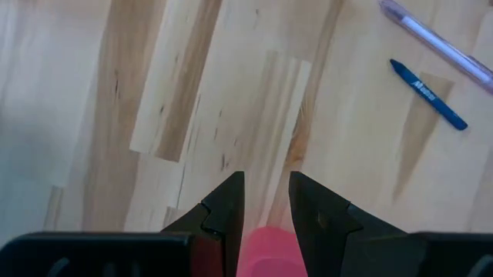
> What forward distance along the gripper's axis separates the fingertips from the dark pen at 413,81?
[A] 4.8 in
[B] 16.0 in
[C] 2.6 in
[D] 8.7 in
A
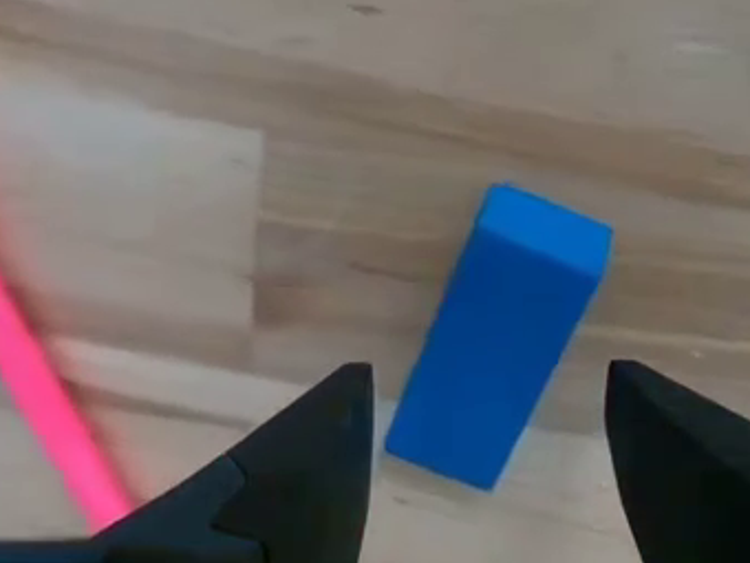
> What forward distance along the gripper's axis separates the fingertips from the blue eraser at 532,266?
0.2 in
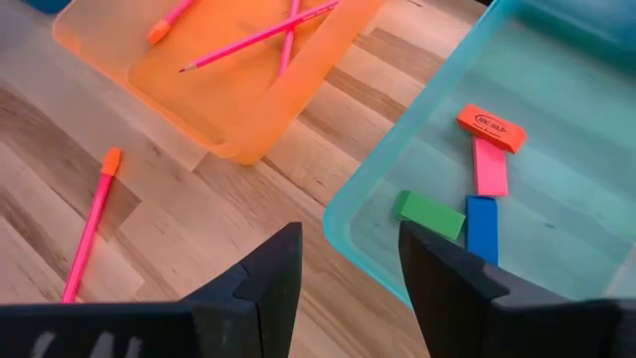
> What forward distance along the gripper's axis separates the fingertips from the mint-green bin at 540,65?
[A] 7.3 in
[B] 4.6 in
A
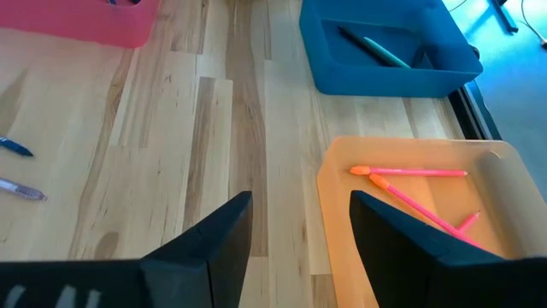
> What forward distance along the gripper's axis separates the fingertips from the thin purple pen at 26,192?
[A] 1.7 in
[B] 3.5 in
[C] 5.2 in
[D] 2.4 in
C
